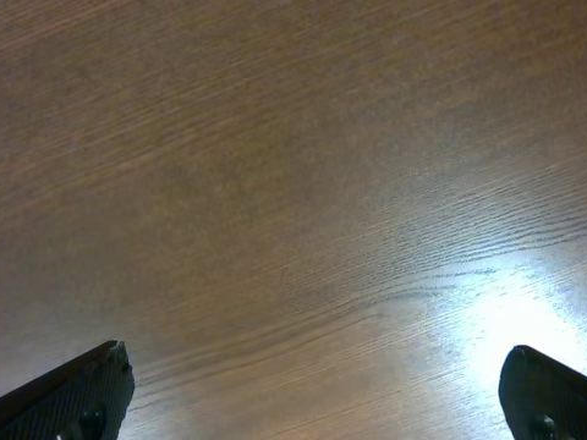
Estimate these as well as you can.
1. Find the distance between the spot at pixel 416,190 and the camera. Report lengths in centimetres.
29.0
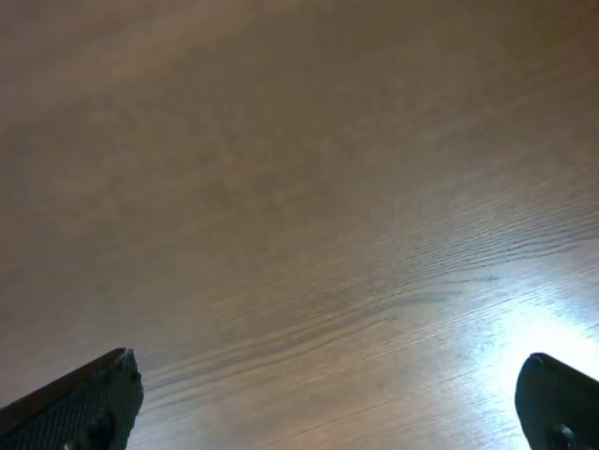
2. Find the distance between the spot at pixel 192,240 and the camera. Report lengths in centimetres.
35.4
